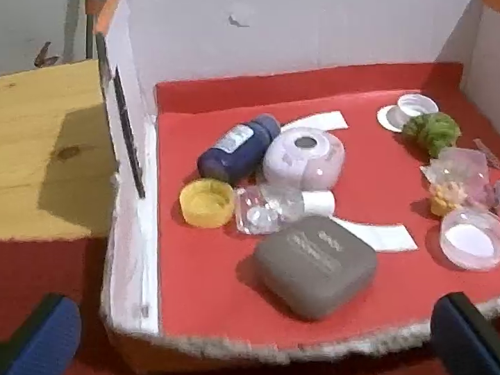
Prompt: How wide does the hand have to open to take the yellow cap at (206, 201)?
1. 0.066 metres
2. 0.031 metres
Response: 2. 0.031 metres

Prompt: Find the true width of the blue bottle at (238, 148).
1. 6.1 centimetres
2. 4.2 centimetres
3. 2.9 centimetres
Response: 3. 2.9 centimetres

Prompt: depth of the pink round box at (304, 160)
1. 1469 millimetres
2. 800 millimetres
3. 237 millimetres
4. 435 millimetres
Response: 3. 237 millimetres

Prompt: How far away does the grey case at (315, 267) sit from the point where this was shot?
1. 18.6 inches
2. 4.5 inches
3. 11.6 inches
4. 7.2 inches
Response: 4. 7.2 inches

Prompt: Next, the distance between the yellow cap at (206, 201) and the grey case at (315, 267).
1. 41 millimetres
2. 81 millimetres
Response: 2. 81 millimetres

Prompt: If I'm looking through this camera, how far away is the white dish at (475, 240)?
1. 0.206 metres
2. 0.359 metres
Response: 1. 0.206 metres

